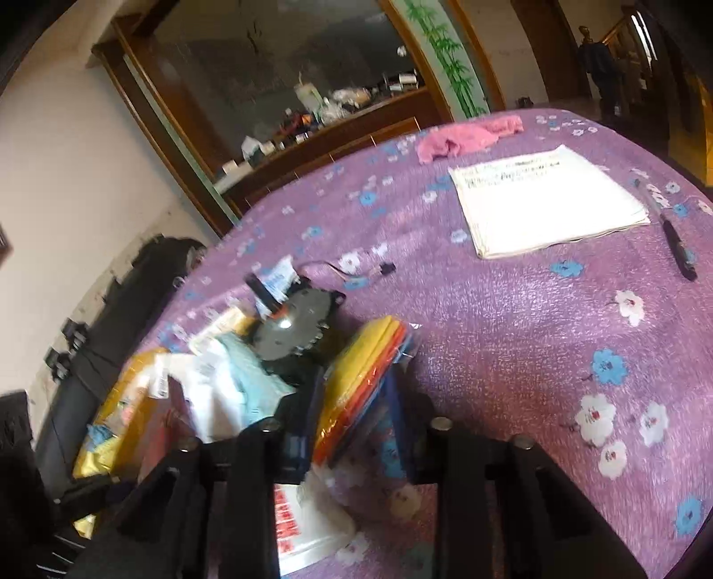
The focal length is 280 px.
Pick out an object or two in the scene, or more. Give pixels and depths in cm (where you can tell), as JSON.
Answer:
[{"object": "black pen", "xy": [678, 245]}, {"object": "yellow packet", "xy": [357, 383], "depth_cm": 11.9}, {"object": "pink cloth", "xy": [464, 134], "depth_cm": 36.9}, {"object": "white paper sheet", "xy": [548, 205], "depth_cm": 19.0}]

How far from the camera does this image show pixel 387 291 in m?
0.217

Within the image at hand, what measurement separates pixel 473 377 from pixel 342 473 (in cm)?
8.9

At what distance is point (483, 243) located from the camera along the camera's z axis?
0.640 ft

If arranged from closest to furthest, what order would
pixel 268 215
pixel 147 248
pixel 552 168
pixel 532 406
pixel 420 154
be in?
pixel 532 406 → pixel 552 168 → pixel 420 154 → pixel 268 215 → pixel 147 248

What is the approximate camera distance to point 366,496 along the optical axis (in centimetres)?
11.3

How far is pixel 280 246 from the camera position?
1.342 ft

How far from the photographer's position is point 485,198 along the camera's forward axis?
0.785 ft

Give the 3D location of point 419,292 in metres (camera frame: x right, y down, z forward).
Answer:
(0.047, -0.005, 0.200)

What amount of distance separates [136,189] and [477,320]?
1.970m

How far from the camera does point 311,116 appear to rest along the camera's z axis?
104.3 cm

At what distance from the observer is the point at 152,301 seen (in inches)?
43.14

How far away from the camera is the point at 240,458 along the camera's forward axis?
61 millimetres

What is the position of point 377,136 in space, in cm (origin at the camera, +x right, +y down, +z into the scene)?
(9.3, -68.9, 100.4)

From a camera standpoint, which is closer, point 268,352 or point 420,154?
point 268,352

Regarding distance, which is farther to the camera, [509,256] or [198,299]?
[198,299]

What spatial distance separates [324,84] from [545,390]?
1418 millimetres

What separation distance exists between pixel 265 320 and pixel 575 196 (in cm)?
28.5
